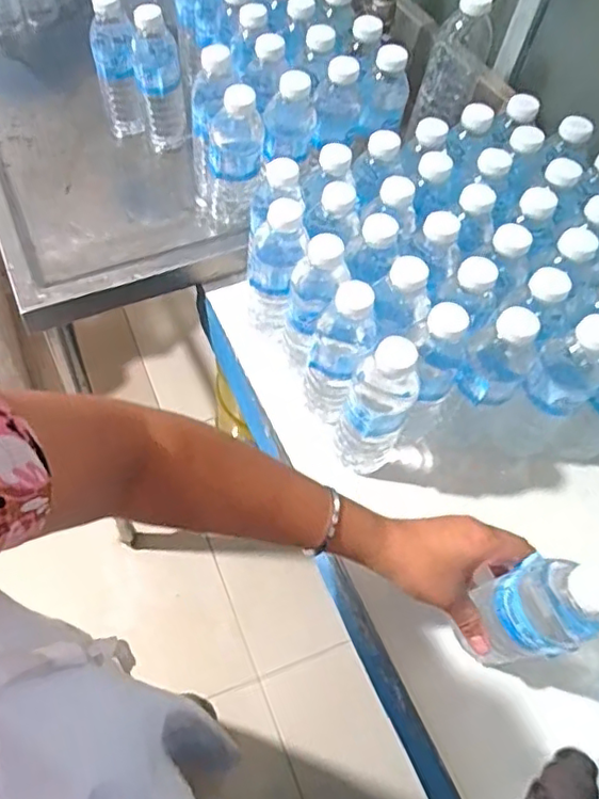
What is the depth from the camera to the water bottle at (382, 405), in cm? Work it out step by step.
Edges: (410, 340), (349, 468)
Physical span parallel to the image plane ≈ 12.4 cm
Apparent span = sqrt((410 - 349)^2 + (468 - 340)^2) = 142 px
Focal length ≈ 630 px
Depth = focal length * physical span / apparent span = 630 * 12.4 / 142 = 55.0 cm
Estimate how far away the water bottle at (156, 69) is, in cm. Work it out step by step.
Edges: (146, 3), (172, 151)
Physical span parallel to the image plane ≈ 18.8 cm
Apparent span = sqrt((172 - 146)^2 + (151 - 3)^2) = 150 px
Depth = focal length * physical span / apparent span = 630 * 18.8 / 150 = 79.0 cm
